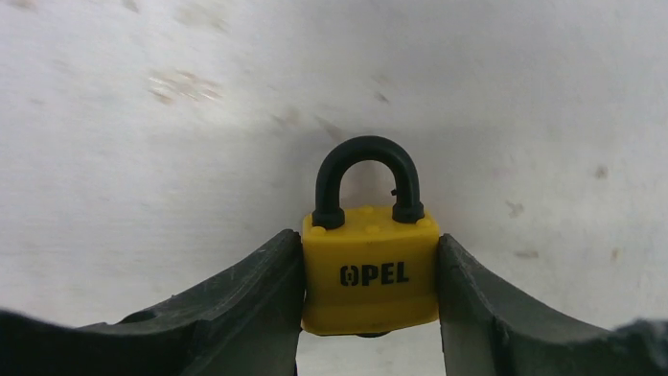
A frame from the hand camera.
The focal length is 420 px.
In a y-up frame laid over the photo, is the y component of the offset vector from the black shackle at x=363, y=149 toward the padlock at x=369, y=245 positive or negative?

negative

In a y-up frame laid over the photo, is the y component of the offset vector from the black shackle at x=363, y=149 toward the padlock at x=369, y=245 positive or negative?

negative

